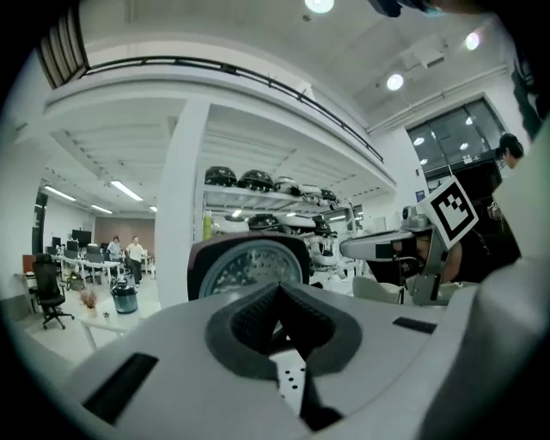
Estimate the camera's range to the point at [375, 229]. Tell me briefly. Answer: Roughly 3.67 metres from the viewpoint.
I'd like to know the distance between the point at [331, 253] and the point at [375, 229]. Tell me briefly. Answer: Somewhere around 3.35 metres.
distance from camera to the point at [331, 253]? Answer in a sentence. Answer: I'd estimate 1.53 metres.
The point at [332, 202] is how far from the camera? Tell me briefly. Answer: Close to 1.52 metres.
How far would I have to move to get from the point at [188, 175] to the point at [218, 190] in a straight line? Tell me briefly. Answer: 0.25 metres or so.
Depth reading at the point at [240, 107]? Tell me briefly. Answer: Maybe 1.00 metres.
